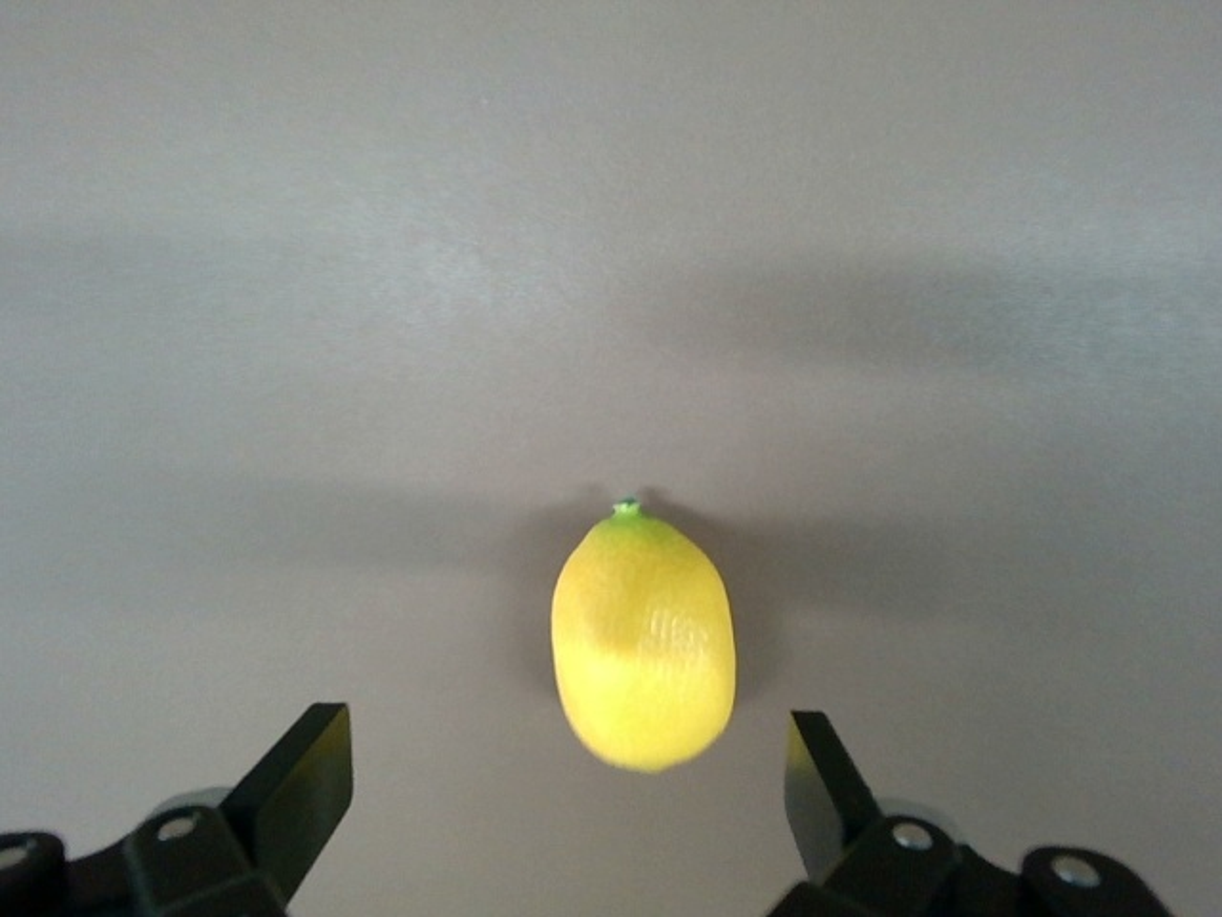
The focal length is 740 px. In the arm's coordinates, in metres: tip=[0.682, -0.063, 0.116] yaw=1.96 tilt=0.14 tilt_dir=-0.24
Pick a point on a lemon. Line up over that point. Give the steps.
Lemon: pixel (646, 637)
Going straight down, the gripper lands at: (601, 622)
Error right in the picture ≈ 0.015 m
Error up in the picture ≈ -0.004 m
Picture right, in the arm's axes = (cos(yaw), sin(yaw)) = (cos(1.96), sin(1.96)) = (-0.379, 0.925)
Picture up, in the arm's axes = (-sin(yaw), cos(yaw)) = (-0.925, -0.379)
Move = error right × picture right + error up × picture up = 0.015 × (-0.379, 0.925) + (-0.004) × (-0.925, -0.379) = (-0.002, 0.015) m
New position = tip + move = (0.682, -0.063) + (-0.002, 0.015) = (0.680, -0.048) m
Length of the move = √((-0.002)² + 0.015²) = 0.015 m
Already lined up (within 0.02 m)? 0.015 < 0.02, so yes
